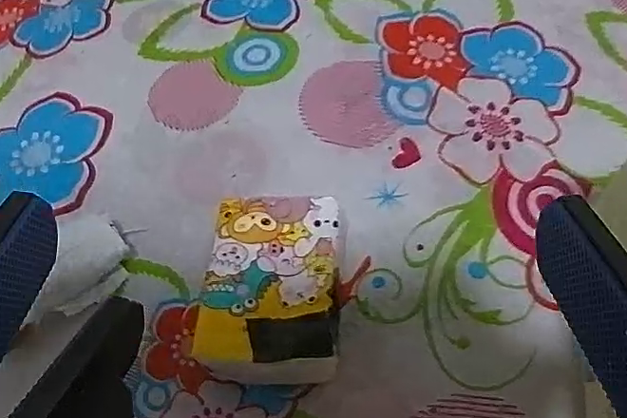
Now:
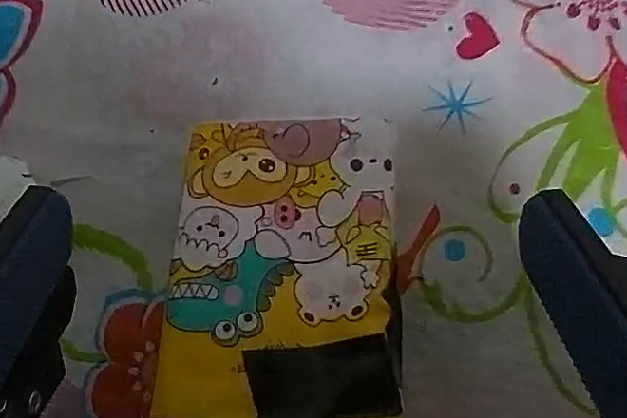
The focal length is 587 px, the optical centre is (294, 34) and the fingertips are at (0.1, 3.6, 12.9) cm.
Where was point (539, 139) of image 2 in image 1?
[440, 218]
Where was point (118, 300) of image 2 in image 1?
[166, 305]
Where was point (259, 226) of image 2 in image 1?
[259, 254]
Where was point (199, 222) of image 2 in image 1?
[224, 251]
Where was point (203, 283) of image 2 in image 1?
[226, 283]
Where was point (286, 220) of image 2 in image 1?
[275, 252]
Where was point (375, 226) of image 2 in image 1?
[325, 256]
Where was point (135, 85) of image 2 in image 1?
[180, 176]
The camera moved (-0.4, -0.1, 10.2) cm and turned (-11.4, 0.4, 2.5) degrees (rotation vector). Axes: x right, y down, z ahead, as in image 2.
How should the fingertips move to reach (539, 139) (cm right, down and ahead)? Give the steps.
In image 1: (440, 218)
Lens distortion: large, but it has little effect on this depth
Corrected for the turn = (440, 218) rotated by (11.4, -0.4, -2.5) degrees = (435, 89)
Shift in x = 435 - 539 = -104 px
Pixels from centre = 435 - 294 = 141 px
Depth = (focal length * move right - pixels from centre * move ahead) / shift = (587 * (-0.4) - 141 * 10.2) / (-104) = (-234.8 - 1438.2) / (-104) = -1673 / (-104) = 16.1 cm
Right of the camera: about 7.3 cm
Down from the camera: about 3.1 cm
From the fingertips = (right, down, depth) - fingertips = (7.3, 3.1, 16.1) - (0.1, 3.6, 12.9) = (7.2, -0.5, 3.2) cm
Between the fingers? no
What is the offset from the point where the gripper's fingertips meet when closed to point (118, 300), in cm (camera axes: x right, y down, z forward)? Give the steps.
In image 1: (166, 305)
Lens distortion: too large to triangulate
Depth: about 13.8 cm
Right of the camera: about -4.6 cm
Down from the camera: about 7.0 cm
From the fingertips = (right, down, depth) - fingertips = (-4.6, 7.0, 13.8) - (0.1, 3.6, 12.9) = (-4.7, 3.4, 0.9) cm
Between the fingers? no
